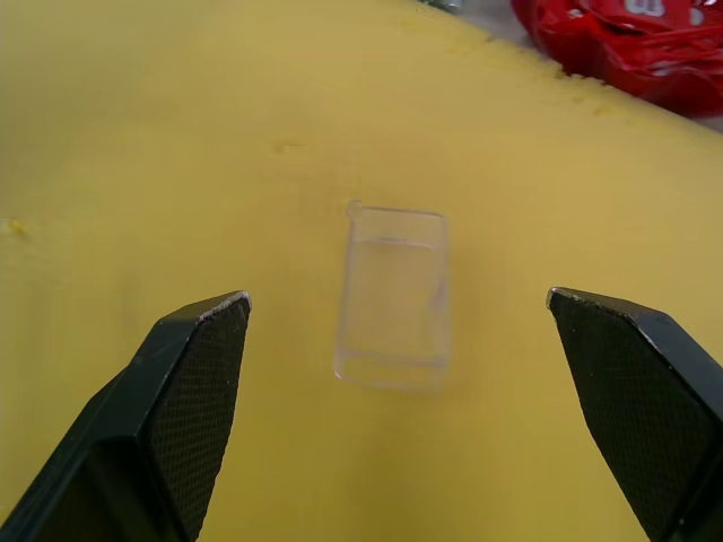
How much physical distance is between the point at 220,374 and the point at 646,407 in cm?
7.3

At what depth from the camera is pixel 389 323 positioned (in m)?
0.155

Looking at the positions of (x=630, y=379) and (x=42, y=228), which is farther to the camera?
(x=42, y=228)

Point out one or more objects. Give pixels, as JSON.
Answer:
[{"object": "clear cover", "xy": [394, 296]}]

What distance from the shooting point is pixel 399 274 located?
0.559ft

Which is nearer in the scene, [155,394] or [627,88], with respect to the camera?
[155,394]

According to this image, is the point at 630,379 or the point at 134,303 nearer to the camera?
the point at 630,379

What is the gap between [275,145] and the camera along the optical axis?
21.4 cm

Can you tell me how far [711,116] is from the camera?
26.7 centimetres

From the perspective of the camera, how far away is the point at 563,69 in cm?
27.5

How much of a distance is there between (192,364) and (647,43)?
0.315m

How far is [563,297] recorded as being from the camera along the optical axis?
3.85 inches

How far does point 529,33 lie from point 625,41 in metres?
0.061

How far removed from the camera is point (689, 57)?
25.5 cm

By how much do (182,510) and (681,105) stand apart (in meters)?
0.331

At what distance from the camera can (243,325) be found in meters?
0.099

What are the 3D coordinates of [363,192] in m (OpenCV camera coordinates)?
(0.001, -0.034, 0.198)

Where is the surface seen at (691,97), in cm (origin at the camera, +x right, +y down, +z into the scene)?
(20.1, -10.4, 26.1)
